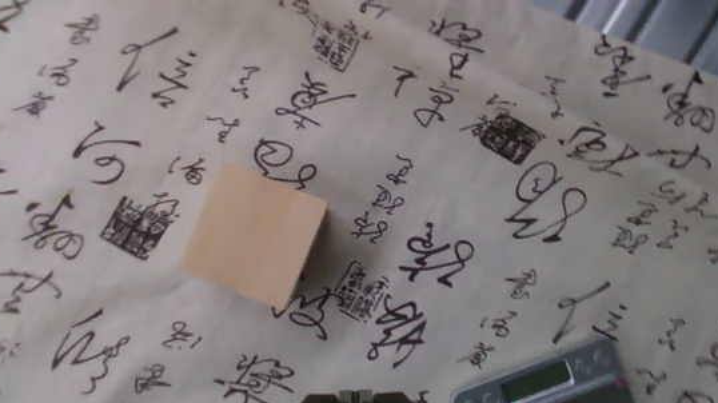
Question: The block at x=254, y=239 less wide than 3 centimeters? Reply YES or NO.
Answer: NO

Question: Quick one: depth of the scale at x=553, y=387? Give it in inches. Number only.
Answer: 13.8

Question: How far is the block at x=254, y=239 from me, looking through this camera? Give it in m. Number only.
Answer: 0.314

